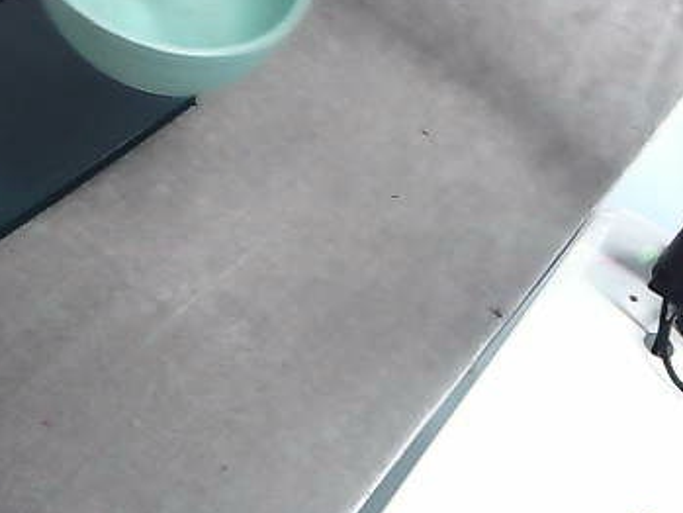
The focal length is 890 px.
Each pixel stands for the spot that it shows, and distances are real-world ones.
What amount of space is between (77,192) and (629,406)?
1.163ft

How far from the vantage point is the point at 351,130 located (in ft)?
2.09

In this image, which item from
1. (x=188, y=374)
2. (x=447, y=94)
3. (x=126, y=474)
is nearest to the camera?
(x=126, y=474)

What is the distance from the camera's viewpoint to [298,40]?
0.69 metres

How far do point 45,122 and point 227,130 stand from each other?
11.8 cm

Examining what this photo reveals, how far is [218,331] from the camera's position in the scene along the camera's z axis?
496mm

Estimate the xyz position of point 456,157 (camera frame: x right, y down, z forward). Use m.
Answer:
(0.082, -0.070, 0.646)

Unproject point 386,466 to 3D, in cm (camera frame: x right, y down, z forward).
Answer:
(2.4, 11.2, 46.8)

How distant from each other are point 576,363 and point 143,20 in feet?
1.05

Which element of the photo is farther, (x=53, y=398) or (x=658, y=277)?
(x=658, y=277)

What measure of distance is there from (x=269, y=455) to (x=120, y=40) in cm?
21.7

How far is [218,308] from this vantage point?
507mm

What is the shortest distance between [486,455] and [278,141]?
25.6cm

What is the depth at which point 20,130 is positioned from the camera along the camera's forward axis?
554 mm

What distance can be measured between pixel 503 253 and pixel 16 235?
0.31 metres

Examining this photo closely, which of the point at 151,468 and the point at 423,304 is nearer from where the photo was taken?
the point at 151,468

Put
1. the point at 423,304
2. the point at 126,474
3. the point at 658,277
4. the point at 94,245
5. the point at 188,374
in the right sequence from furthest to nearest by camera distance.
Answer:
the point at 658,277 > the point at 423,304 > the point at 94,245 > the point at 188,374 > the point at 126,474

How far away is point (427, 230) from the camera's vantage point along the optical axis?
59.1 cm

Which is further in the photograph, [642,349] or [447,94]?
[447,94]

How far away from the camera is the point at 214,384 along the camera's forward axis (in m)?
0.47

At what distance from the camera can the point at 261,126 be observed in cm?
61.6

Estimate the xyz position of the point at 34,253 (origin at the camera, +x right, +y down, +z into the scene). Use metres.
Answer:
(-0.175, -0.002, 0.500)

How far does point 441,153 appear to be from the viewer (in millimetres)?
645
